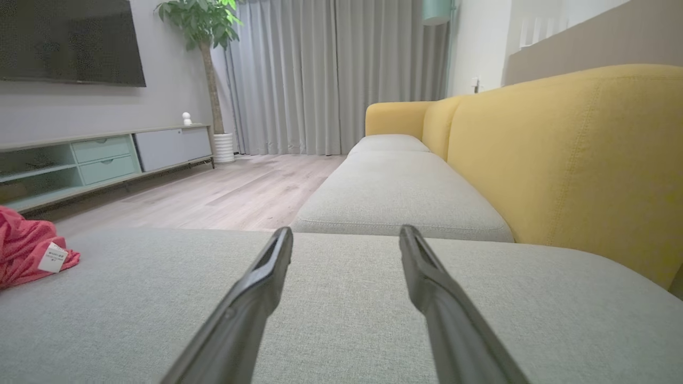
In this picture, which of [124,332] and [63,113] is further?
[63,113]

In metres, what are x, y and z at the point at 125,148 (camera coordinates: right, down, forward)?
(-1.682, -0.502, 1.991)

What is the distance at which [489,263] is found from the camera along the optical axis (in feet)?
1.25

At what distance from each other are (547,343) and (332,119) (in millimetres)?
3739

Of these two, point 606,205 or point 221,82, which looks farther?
point 221,82

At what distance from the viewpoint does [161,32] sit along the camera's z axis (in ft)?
8.61

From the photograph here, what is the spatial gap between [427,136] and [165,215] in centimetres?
208.6

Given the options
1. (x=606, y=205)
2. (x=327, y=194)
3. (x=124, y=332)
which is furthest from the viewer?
(x=327, y=194)

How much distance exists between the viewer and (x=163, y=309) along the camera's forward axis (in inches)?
11.68

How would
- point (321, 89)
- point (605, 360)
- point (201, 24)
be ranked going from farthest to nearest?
point (321, 89) → point (201, 24) → point (605, 360)

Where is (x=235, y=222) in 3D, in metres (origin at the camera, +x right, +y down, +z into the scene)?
(-0.621, 0.053, 1.534)

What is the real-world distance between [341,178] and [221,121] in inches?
117.05

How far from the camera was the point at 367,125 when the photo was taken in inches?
112.84

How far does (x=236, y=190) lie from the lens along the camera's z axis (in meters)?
2.18

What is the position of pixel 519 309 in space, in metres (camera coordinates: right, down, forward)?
(0.200, 0.108, 0.289)

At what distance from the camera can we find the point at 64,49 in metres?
1.73

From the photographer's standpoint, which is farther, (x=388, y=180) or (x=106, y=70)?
(x=106, y=70)

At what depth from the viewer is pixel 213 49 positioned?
3413 millimetres

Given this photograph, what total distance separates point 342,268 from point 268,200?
164.0cm

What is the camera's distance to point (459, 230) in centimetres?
60.4

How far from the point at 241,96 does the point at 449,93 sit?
2827mm

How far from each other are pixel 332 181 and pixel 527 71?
118.8cm

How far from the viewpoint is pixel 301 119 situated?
3.76 m
